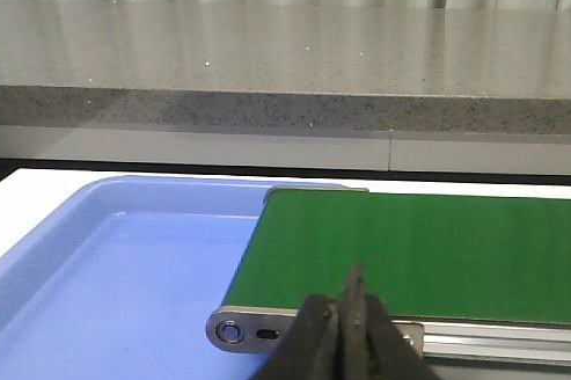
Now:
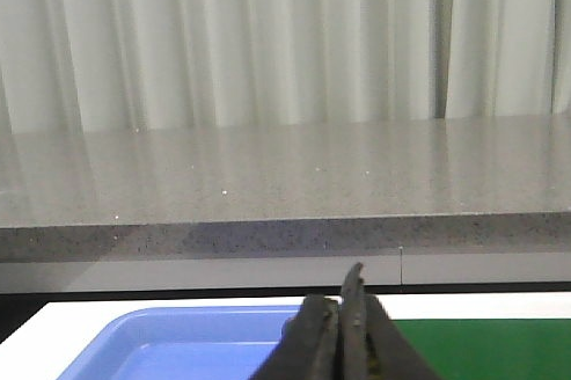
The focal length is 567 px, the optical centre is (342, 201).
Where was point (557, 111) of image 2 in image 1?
[562, 8]
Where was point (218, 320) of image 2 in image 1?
[197, 190]
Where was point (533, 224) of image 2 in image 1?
[531, 111]
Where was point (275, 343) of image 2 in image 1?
[256, 217]
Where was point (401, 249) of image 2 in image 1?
[391, 133]
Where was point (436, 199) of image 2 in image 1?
[431, 82]
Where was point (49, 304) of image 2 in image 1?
[19, 169]
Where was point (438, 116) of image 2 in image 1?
[437, 6]
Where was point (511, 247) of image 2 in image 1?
[505, 135]
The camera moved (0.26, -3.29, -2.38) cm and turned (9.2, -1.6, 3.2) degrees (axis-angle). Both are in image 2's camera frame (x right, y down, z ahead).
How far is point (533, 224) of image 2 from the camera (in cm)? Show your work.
In image 1: (531, 111)
Lens distortion: small
With the camera's turn undone = (531, 111) rotated by (-9.2, 1.6, -3.2) degrees = (543, 192)
Shift in y = 192 - 224 = -32 px
Pixels from centre = 192 - 201 = -9 px
Depth = (focal length * move down - pixels from centre * move ahead) / shift = (567 * (-3.29) - (-9) * (-2.38)) / (-32) = (-1865.43 - 21.42) / (-32) = -1886.85 / (-32) = 59.0 cm
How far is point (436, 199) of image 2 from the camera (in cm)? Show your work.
In image 1: (431, 82)
Lens distortion: small
With the camera's turn undone = (431, 82) rotated by (-9.2, 1.6, -3.2) degrees = (441, 169)
Shift in y = 169 - 199 = -30 px
Pixels from centre = 169 - 201 = -32 px
Depth = (focal length * move down - pixels from centre * move ahead) / shift = (567 * (-3.29) - (-32) * (-2.38)) / (-30) = (-1865.43 - 76.16) / (-30) = -1941.59 / (-30) = 64.7 cm
